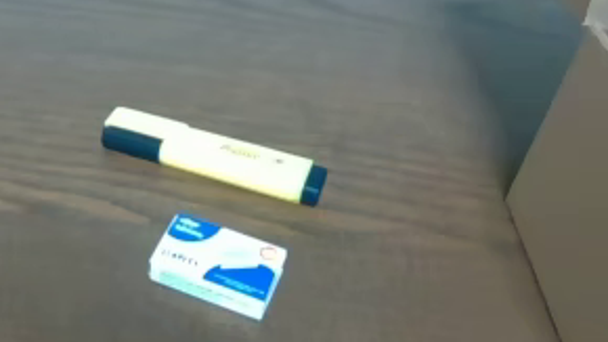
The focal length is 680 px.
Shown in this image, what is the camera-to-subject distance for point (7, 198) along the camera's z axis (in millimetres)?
312

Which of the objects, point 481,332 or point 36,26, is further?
point 36,26

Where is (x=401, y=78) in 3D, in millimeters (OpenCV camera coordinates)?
(59, -57, 450)

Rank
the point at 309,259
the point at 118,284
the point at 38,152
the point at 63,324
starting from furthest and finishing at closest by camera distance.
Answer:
1. the point at 38,152
2. the point at 309,259
3. the point at 118,284
4. the point at 63,324

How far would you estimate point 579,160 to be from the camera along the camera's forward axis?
0.311 meters

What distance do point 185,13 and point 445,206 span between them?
0.759ft

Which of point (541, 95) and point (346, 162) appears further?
point (541, 95)

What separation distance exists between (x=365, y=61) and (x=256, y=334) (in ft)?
0.769

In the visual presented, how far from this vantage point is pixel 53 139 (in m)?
0.351

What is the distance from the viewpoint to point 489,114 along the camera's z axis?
43.4 centimetres

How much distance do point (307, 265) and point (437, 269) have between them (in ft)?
0.198

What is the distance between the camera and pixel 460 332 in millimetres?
300

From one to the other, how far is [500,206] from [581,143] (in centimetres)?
6.6

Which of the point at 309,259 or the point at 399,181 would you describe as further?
the point at 399,181

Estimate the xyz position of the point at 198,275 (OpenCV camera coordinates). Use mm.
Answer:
(-45, 44, 282)

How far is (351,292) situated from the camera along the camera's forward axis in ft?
1.002

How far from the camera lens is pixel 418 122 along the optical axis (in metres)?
0.415

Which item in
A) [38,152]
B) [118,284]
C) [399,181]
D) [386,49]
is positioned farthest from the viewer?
[386,49]

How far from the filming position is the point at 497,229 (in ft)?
1.162

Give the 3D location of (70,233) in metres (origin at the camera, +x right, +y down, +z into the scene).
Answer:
(-0.108, 0.029, 0.302)

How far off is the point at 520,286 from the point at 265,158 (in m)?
0.132

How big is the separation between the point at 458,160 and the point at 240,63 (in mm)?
145

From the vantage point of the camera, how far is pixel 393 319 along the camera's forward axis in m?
0.298
